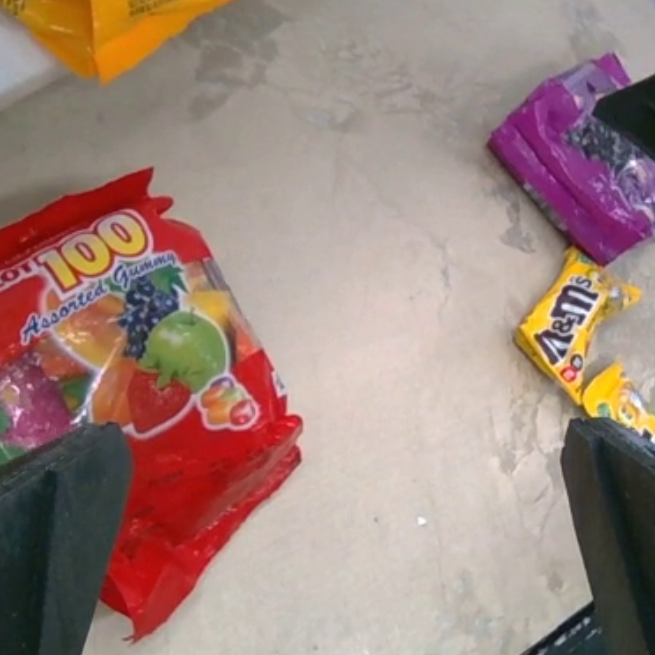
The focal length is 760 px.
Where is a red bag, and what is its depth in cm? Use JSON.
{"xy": [73, 326], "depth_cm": 28.7}
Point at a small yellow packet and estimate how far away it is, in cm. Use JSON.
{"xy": [587, 296], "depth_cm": 53.7}
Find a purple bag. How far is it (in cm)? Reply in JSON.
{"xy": [597, 185], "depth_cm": 55.0}
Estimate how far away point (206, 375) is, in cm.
32.2
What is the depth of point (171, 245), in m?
0.328
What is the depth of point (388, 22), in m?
0.564
